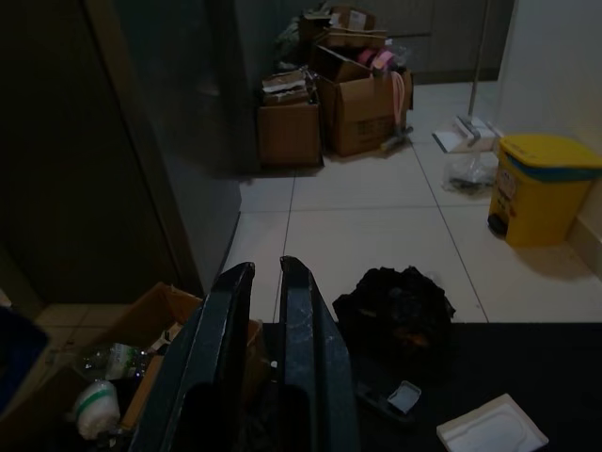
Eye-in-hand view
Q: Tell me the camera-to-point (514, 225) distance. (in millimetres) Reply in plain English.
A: The estimated depth of point (514, 225) from the camera is 1200 mm.
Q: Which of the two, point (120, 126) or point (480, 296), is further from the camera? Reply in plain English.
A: Out of point (120, 126) and point (480, 296), the one further from the camera is point (480, 296).
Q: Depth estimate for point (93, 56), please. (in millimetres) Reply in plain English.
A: From the viewpoint of this photo, point (93, 56) is 718 mm away.
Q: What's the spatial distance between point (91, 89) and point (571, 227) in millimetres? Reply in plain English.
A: The Euclidean distance from point (91, 89) to point (571, 227) measures 1377 mm.
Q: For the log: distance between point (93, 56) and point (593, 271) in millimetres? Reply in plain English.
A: The vector from point (93, 56) to point (593, 271) has a length of 1388 mm.
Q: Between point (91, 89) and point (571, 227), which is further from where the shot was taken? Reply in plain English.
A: Of point (571, 227) and point (91, 89), the more remote from the camera is point (571, 227).
